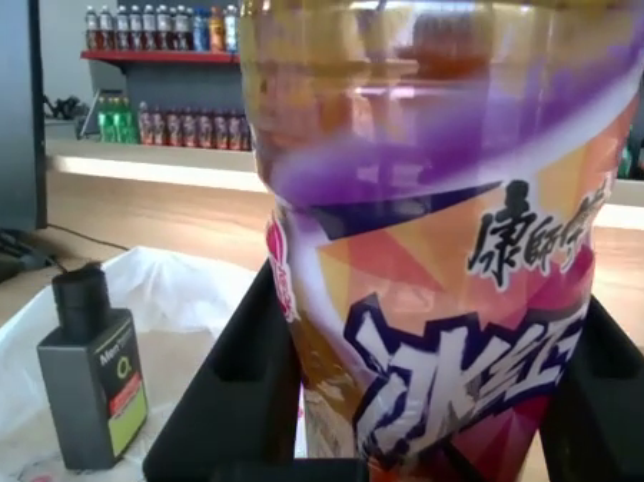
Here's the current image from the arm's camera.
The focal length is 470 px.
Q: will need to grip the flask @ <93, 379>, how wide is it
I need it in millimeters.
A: 66 millimeters
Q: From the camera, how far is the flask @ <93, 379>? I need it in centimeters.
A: 30.2 centimeters
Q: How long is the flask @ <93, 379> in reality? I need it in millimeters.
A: 139 millimeters
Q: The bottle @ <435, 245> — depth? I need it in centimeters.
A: 6.4 centimeters
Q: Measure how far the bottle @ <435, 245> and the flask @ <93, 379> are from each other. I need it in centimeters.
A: 31.7 centimeters
